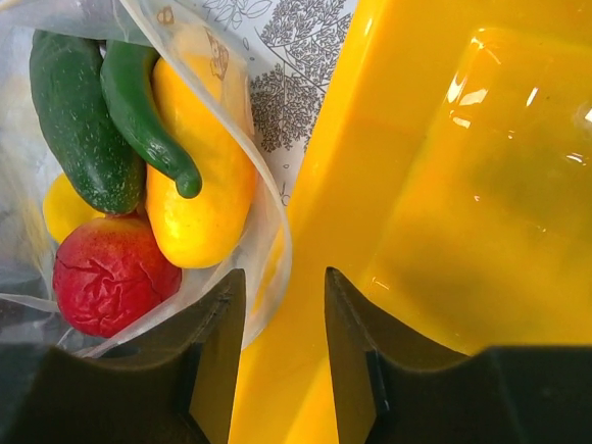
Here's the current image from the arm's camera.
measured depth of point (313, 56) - 8 in
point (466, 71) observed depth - 6 in
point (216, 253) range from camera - 8 in
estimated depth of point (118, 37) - 7 in
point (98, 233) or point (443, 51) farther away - point (98, 233)
